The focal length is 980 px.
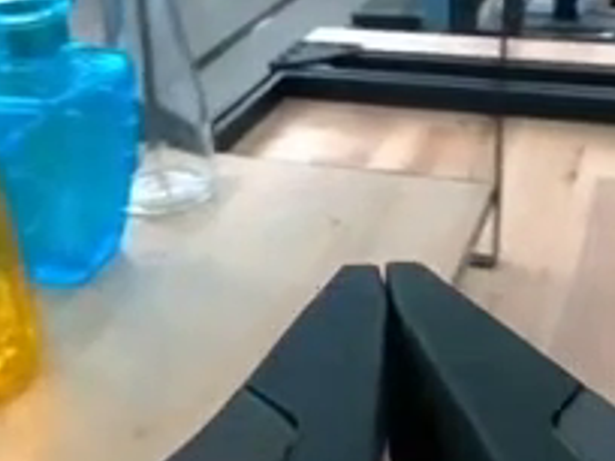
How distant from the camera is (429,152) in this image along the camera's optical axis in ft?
2.145

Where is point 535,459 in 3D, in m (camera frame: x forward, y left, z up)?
(0.065, -0.015, -0.015)

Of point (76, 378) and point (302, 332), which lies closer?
point (302, 332)

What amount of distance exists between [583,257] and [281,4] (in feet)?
11.779

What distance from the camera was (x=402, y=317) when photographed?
90 mm

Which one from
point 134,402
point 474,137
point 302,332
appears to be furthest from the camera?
point 474,137

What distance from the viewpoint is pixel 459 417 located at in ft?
0.240

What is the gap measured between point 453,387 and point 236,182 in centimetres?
45.2

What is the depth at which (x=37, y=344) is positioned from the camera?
15.00 inches

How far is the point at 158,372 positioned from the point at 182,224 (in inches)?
4.78

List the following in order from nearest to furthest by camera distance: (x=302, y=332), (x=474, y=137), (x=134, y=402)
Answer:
1. (x=302, y=332)
2. (x=134, y=402)
3. (x=474, y=137)

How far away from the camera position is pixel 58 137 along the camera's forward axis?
397 mm

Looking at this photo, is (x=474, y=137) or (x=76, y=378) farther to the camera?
(x=474, y=137)

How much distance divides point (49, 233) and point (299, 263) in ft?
0.362

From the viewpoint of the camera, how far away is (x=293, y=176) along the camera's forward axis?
524mm

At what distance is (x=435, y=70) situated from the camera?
75.5cm

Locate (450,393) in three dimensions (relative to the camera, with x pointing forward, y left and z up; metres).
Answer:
(0.076, -0.011, -0.012)

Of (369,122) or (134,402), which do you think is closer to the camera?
(134,402)

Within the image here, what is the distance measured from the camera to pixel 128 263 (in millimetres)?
450

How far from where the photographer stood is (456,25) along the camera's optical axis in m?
1.822

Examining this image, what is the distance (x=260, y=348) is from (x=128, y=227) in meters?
0.127

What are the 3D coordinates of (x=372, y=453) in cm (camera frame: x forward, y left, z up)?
(6.6, -0.4, -1.5)

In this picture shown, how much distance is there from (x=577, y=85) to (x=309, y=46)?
0.728ft
